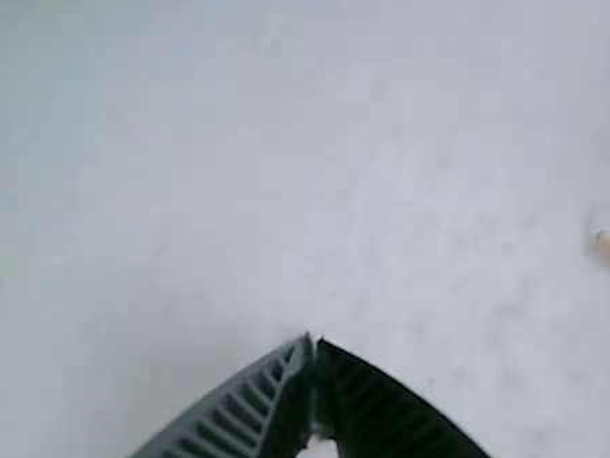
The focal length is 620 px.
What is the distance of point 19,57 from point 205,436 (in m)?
0.254

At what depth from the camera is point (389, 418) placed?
0.356ft

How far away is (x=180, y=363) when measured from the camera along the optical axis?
20.6cm

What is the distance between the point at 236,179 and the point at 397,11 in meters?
0.099

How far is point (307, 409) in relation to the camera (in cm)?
12.0

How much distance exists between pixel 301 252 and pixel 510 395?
0.081 m

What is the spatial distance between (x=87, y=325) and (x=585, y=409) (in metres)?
0.162

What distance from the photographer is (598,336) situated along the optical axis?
7.12 inches

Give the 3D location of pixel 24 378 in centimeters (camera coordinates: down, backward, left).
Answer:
(5.0, -21.5, 9.4)

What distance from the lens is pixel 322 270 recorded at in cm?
21.1

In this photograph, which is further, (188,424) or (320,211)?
(320,211)

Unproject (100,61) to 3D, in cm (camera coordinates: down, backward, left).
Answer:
(-7.5, -28.4, 9.1)

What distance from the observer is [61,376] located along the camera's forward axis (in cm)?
21.3

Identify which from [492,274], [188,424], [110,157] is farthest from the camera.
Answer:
[110,157]

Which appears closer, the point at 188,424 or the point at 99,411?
the point at 188,424

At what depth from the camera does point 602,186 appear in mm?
203

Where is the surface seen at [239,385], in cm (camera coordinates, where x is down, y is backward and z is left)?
(2.9, -11.7, 1.2)

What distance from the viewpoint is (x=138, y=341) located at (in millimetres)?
213

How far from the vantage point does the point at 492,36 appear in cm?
24.2

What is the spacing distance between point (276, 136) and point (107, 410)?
11.3 cm

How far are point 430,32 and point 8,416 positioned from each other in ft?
0.681

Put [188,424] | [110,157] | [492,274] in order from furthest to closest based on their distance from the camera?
[110,157]
[492,274]
[188,424]
